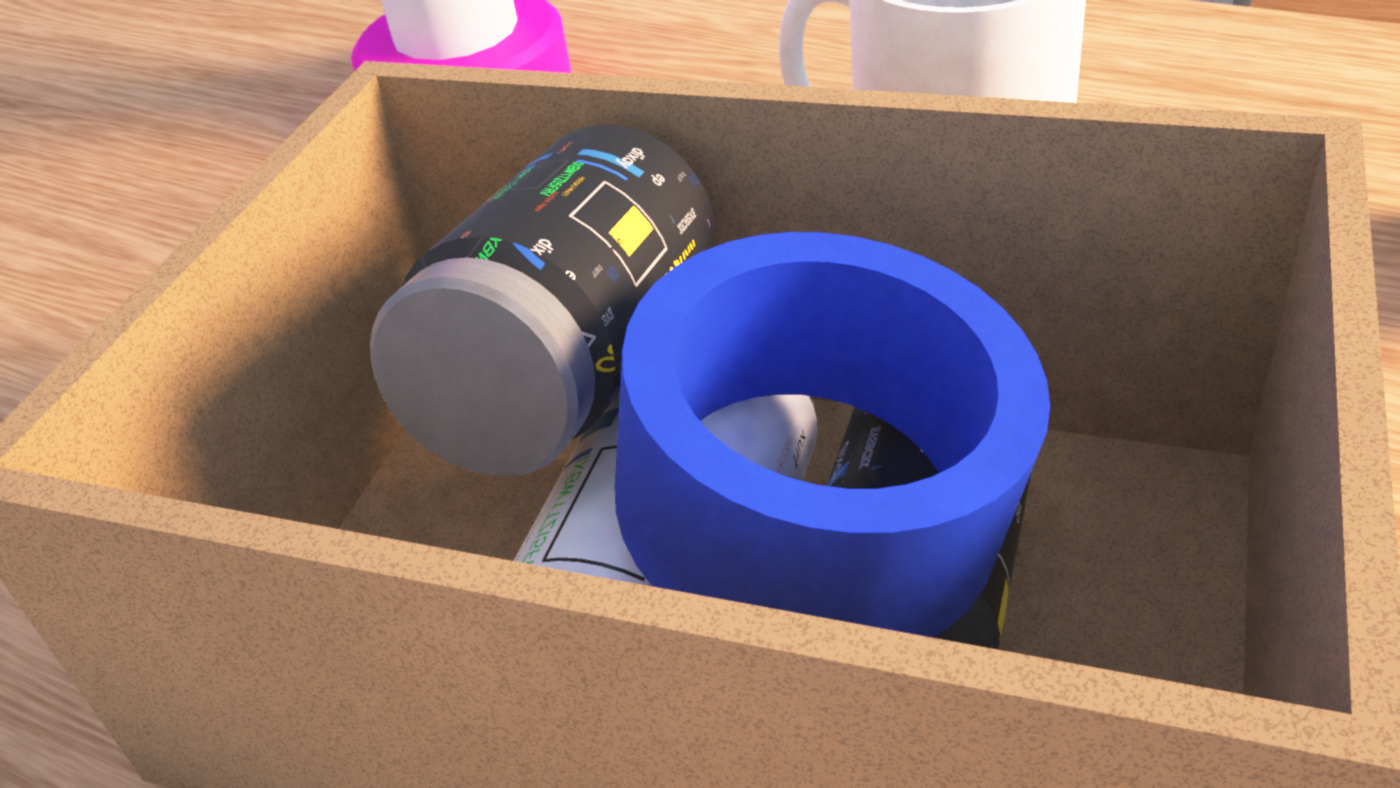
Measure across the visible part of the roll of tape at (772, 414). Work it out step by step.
Real size ≈ 9.3 cm
Endpoints: (620, 387), (1033, 462)
Apparent size = sqrt((1033 - 620)^2 + (462 - 387)^2) = 420 px
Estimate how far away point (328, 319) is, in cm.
41.5
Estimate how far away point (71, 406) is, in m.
0.317
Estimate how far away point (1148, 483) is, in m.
0.411
